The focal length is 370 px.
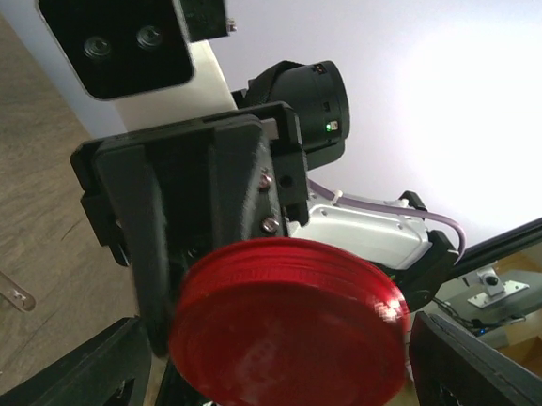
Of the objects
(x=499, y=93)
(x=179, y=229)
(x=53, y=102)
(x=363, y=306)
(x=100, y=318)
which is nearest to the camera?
(x=363, y=306)

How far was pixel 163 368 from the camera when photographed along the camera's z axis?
567 mm

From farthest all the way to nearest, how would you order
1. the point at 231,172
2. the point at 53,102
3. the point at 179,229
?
the point at 53,102
the point at 179,229
the point at 231,172

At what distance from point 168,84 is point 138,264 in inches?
2.68

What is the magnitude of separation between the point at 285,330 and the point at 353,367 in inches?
0.75

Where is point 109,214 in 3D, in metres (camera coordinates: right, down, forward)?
(-0.075, 0.005, 0.172)

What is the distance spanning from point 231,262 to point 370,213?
0.943 feet

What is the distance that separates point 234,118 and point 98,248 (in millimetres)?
478

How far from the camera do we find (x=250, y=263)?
8.3cm

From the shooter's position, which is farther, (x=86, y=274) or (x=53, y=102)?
(x=53, y=102)

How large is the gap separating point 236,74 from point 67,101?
0.323 m

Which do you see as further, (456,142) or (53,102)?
(456,142)

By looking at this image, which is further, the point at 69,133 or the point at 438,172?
the point at 438,172

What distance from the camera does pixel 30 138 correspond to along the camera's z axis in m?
0.528

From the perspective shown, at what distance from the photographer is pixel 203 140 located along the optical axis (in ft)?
0.487

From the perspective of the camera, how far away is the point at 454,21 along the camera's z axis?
0.655 metres

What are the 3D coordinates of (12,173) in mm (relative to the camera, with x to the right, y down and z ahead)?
(-327, -37, 467)

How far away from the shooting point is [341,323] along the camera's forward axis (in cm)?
8.0

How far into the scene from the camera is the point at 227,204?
0.120 metres

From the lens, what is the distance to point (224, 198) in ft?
0.399

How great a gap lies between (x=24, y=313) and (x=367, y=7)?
688 mm

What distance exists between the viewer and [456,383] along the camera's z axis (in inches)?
2.76

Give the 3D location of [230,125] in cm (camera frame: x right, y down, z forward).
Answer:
(-1.6, -3.1, 14.6)
